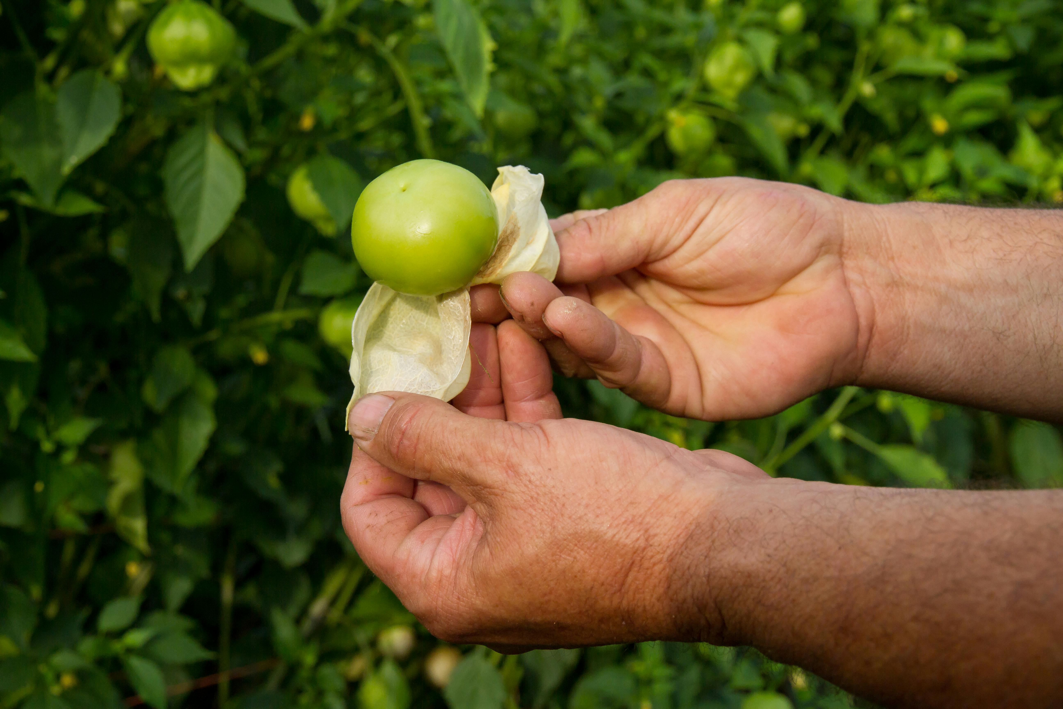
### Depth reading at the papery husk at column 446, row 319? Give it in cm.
39.9 cm.

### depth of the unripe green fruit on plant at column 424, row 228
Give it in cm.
34.8 cm.

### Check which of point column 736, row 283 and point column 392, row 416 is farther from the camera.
Point column 736, row 283.

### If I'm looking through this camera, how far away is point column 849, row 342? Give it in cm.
45.0 cm.

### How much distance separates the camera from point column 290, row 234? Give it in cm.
50.1 cm.

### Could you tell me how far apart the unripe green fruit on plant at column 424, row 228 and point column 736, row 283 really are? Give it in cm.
15.9 cm.

